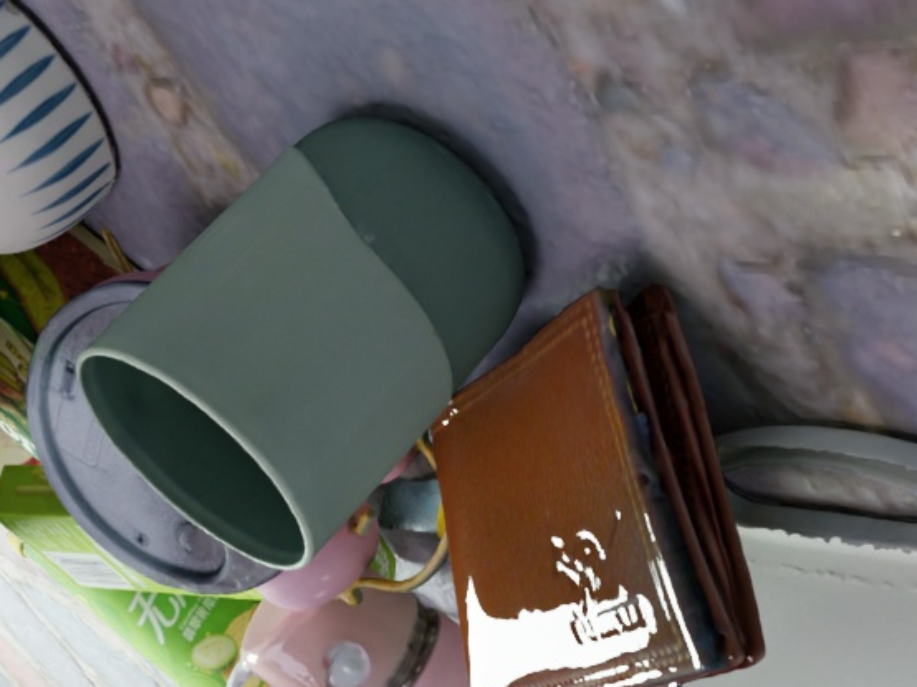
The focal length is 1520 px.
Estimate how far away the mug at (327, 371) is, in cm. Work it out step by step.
Endpoints: (159, 494), (478, 175)
Physical size ≈ 12.8 cm
Apparent size = √((478 − 159)² + (494 − 175)²) = 451 px
Distance from the camera = focal length × physical size ÷ apparent size = 1520 × 12.8 ÷ 451 = 43.1 cm
